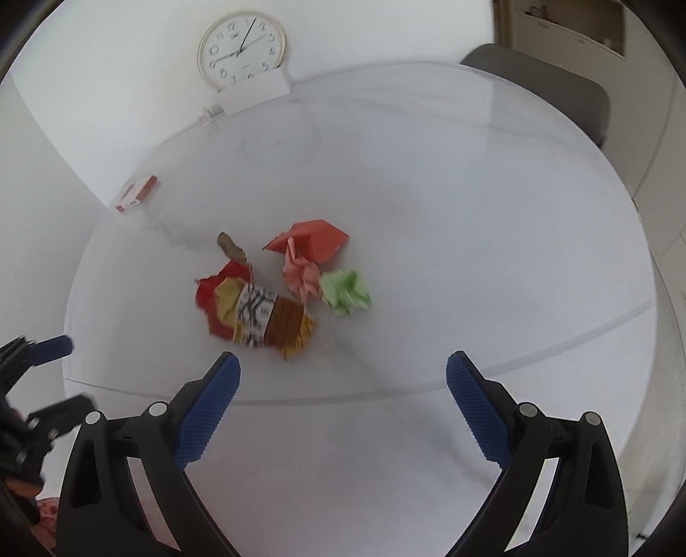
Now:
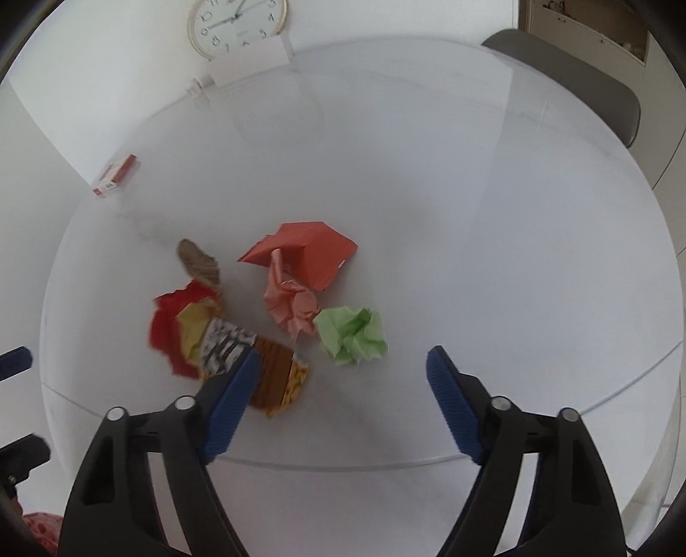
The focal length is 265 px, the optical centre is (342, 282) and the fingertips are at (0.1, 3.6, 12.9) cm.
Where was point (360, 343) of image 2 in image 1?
[352, 297]
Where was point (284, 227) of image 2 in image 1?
[295, 225]
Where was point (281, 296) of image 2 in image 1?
[294, 270]
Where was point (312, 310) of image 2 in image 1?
[316, 278]
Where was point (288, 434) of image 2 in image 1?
[300, 371]
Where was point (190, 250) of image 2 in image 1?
[226, 241]
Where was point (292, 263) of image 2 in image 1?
[301, 248]
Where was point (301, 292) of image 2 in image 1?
[309, 265]
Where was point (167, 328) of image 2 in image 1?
[207, 299]
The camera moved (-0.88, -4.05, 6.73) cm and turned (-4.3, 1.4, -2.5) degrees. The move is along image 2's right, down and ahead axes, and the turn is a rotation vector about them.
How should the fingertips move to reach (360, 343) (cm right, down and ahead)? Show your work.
In image 1: (352, 297)
Lens distortion: small
Without the rotation = (352, 297) rotated by (4.3, -1.4, 2.5) degrees = (345, 277)
Shift in y = 277 − 343 = -66 px
Pixels from centre = 277 − 282 = -5 px
Depth = (focal length × move down − pixels from centre × move ahead) / shift = (265 × (-4.05) − (-5) × 6.73) / (-66) = (-1073.25 − (-33.65)) / (-66) = -1039.6 / (-66) = 15.8 cm
Right of the camera = (x − centre x) × depth / focal length = (360 − 342) × 15.8 / 265 = 1.1 cm
Down from the camera = (y − centre y) × depth / focal length = (343 − 282) × 15.8 / 265 = 3.6 cm
From the fingertips = (right, down, depth) − fingertips = (1.1, 3.6, 15.8) − (0.1, 3.6, 12.9) = (1.0, 0.0, 2.9) cm
Between the fingers? no
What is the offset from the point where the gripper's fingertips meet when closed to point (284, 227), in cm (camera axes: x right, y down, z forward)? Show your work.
In image 1: (295, 225)
Lens distortion: small
Without the rotation = (295, 225) rotated by (4.3, -1.4, 2.5) degrees = (290, 201)
Shift in y = 201 − 227 = -26 px
Pixels from centre = 201 − 282 = -81 px
Depth = (focal length × move down − pixels from centre × move ahead) / shift = (265 × (-4.05) − (-81) × 6.73) / (-26) = (-1073.25 − (-545.13)) / (-26) = -528.12 / (-26) = 20.3 cm
Right of the camera ≈ -4.6 cm
Down from the camera ≈ -4.3 cm
From the fingertips = (right, down, depth) − fingertips = (-4.6, -4.3, 20.3) − (0.1, 3.6, 12.9) = (-4.7, -7.9, 7.4) cm
Between the fingers? no
